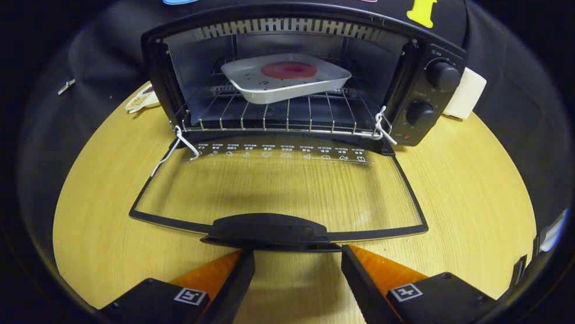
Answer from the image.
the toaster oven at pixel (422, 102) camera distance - 6 in
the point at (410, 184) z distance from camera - 8 in
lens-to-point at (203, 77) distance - 9 in
